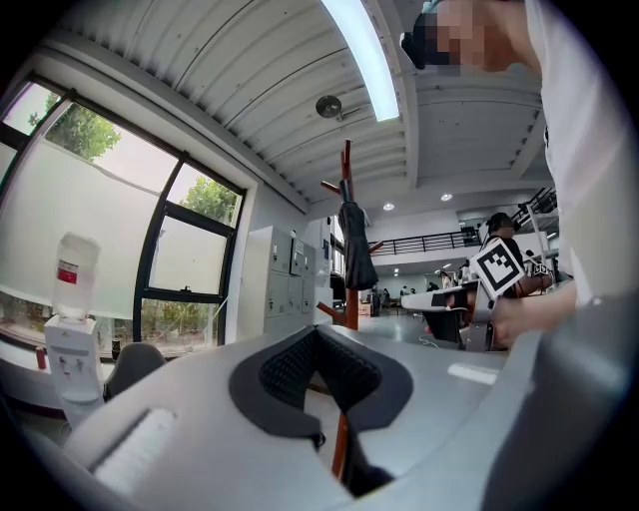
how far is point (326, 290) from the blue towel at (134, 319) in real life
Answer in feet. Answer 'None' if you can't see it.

None

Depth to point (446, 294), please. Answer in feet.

Approx. 0.6 ft.

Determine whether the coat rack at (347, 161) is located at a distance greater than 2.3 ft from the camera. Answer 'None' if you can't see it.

No.

